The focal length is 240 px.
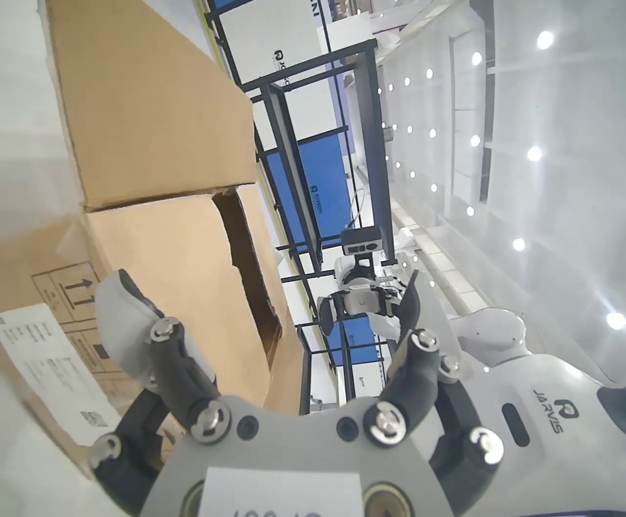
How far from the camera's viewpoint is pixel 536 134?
3.288 meters

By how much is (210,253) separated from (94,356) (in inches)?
4.11

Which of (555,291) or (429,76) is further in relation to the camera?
(429,76)

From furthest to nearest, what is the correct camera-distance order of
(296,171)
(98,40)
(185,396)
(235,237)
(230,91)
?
(296,171) → (235,237) → (230,91) → (98,40) → (185,396)

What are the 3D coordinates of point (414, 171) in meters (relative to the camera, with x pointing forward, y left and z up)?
(6.148, -3.075, 2.426)

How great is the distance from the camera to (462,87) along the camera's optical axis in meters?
4.233

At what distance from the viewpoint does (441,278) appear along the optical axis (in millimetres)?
5592

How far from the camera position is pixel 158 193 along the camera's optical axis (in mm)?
152

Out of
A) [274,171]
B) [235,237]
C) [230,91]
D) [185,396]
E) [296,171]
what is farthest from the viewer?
[274,171]

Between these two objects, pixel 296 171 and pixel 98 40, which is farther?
pixel 296 171

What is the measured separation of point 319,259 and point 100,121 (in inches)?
40.84

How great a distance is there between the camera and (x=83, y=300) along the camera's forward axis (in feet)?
0.409

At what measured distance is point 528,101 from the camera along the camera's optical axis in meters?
3.209

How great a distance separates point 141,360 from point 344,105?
3076 mm

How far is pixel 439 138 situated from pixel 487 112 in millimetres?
1153

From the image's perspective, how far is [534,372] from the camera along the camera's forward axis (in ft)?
1.275

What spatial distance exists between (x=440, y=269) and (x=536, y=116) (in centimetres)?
336.7

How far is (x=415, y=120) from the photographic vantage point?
5.534m

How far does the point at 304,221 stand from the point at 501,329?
0.714 m

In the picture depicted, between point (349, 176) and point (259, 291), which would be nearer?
point (259, 291)

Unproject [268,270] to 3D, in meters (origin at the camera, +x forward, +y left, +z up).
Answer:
(0.347, 0.045, -0.012)

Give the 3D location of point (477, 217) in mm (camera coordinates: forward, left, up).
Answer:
(4925, -3851, 974)

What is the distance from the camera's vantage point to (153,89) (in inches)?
5.54
